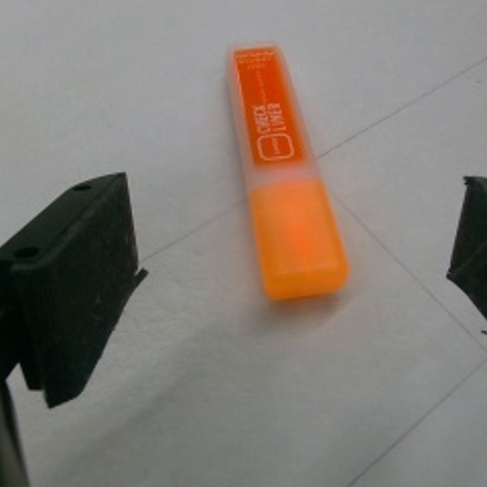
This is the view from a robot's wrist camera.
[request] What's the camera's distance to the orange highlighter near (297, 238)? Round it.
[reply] The camera is 13 centimetres from the orange highlighter near (297, 238).
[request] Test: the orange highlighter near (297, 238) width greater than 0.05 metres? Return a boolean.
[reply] False
